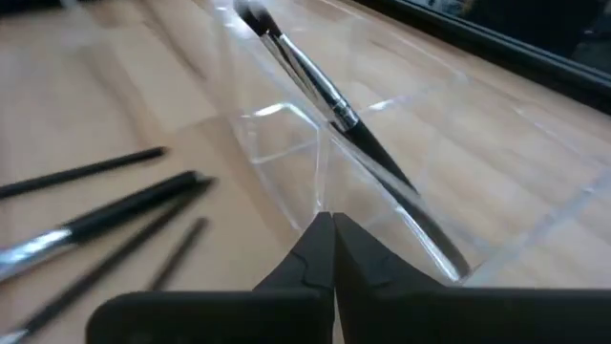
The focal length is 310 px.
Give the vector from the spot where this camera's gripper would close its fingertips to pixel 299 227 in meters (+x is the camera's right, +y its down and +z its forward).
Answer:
(-0.013, 0.010, 0.055)

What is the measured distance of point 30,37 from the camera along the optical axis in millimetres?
307

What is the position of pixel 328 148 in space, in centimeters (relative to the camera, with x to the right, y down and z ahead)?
(1.7, -1.7, 20.4)

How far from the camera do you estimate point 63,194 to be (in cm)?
17.4

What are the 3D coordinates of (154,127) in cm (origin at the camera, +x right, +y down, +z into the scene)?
(-10.5, -3.2, 21.7)

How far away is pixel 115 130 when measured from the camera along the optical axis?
21.3 centimetres

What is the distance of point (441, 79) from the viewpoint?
276 mm

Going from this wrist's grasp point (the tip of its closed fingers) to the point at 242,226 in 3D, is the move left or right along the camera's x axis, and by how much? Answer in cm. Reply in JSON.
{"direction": "left", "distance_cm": 4.3}

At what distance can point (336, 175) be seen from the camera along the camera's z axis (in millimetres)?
188

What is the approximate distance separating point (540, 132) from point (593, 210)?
0.072 meters

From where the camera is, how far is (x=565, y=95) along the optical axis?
0.258 m

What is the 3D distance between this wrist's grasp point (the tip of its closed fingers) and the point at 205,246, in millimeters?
77

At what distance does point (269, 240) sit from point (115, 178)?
10.3cm

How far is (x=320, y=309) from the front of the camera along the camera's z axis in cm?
3.5

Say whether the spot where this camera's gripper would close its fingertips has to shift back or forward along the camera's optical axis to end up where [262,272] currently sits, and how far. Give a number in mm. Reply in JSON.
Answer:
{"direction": "forward", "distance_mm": 37}

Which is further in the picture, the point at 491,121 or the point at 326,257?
the point at 491,121

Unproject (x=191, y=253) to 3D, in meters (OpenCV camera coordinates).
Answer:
(-0.055, 0.039, 0.152)

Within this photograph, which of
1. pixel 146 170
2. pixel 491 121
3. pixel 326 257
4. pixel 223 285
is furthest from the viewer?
pixel 491 121

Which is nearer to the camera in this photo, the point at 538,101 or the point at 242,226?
the point at 242,226

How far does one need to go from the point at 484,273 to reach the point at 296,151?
124 millimetres

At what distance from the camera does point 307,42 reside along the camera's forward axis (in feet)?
1.044

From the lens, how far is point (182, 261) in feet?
0.487

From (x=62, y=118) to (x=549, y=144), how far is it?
1.145 feet

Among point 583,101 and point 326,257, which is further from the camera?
point 583,101

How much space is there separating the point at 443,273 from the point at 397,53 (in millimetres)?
232

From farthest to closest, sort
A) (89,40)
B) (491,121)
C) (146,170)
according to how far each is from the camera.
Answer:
(89,40), (491,121), (146,170)

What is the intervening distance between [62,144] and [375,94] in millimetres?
229
